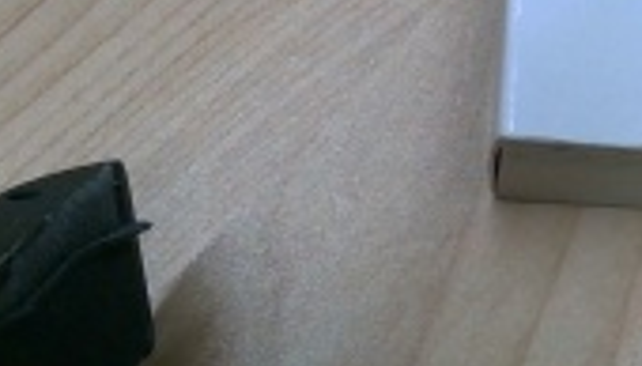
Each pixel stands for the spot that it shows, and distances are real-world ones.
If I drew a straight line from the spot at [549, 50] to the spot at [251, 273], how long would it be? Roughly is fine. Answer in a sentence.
The spot at [251, 273] lies at a distance from the spot at [549, 50] of about 4 cm.
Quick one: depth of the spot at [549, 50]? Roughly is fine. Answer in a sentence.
The image puts the spot at [549, 50] at a depth of 10 cm.
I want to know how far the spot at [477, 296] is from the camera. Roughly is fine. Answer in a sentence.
In camera coordinates, the spot at [477, 296] has a depth of 10 cm.
